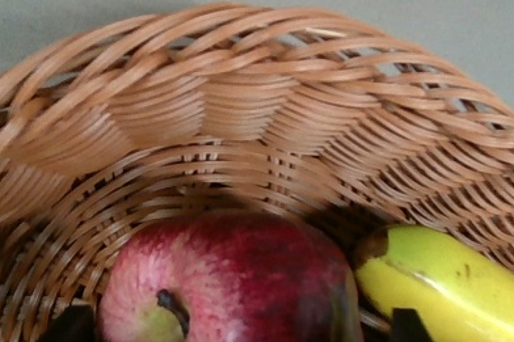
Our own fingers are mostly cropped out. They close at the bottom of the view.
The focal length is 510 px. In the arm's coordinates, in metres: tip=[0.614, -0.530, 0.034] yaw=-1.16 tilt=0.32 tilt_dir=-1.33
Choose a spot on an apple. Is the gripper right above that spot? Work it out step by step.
Apple: pixel (231, 329)
Spot straight below the gripper: (242, 337)
Error right in the image ≈ -0.012 m
Error up in the image ≈ 0.026 m
Image right, in the arm's axes = (cos(yaw), sin(yaw)) = (cos(-1.16), sin(-1.16)) = (0.399, -0.917)
Image up, in the arm's axes = (-sin(yaw), cos(yaw)) = (0.917, 0.399)
Move = error right × image right + error up × image up = -0.012 × (0.399, -0.917) + 0.026 × (0.917, 0.399) = (0.019, 0.021) m
Goal = tip + move = (0.614, -0.530) + (0.019, 0.021) = (0.633, -0.509) m
Distance to move = √(0.019² + 0.021²) = 0.028 m
Lined up (within 0.02 m)? 0.028 ≥ 0.02, so no
